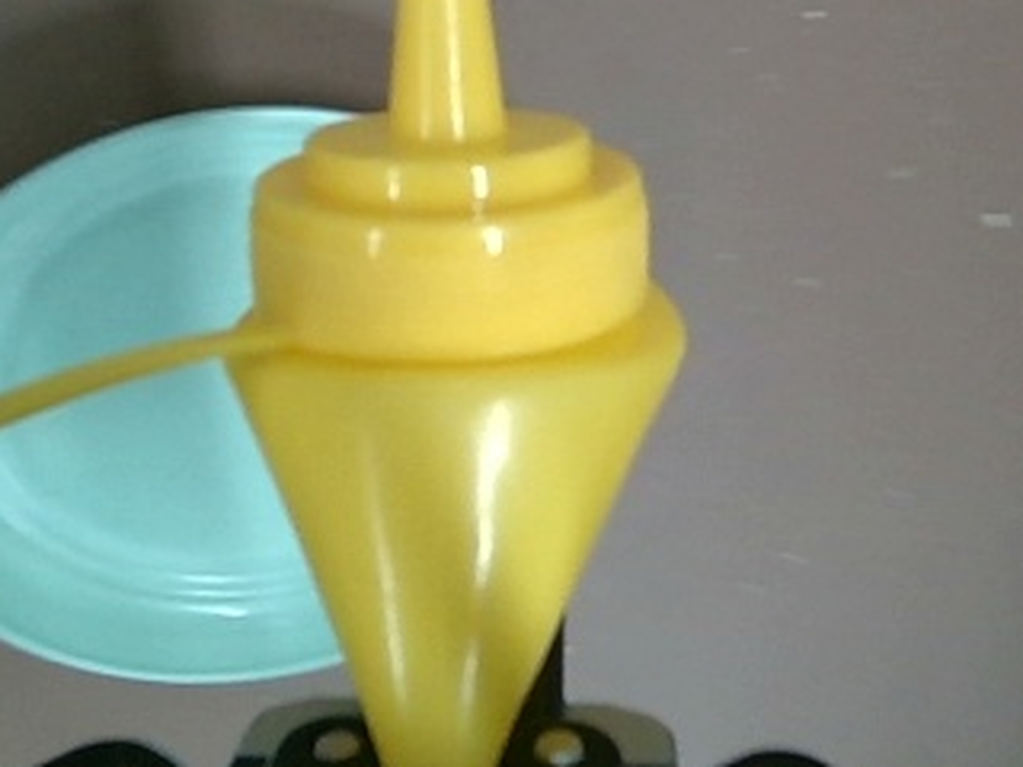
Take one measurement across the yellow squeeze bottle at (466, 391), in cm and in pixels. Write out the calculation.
True span ≈ 4.0 cm
Edge pixels: (267, 449), (682, 330)
Span in the image = √((682 - 267)² + (449 - 330)²) = 432 px
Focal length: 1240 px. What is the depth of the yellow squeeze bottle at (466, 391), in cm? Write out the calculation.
Distance from the camera = focal length × true span / span in the image = 1240 × 4.0 / 432 = 11.5 cm
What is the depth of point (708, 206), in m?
0.38
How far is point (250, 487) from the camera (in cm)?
37.4
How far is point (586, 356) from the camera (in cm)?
11.1
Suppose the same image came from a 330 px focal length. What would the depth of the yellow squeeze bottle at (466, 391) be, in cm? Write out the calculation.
Distance from the camera = focal length × true span / span in the image = 330 × 4.0 / 432 = 3.1 cm
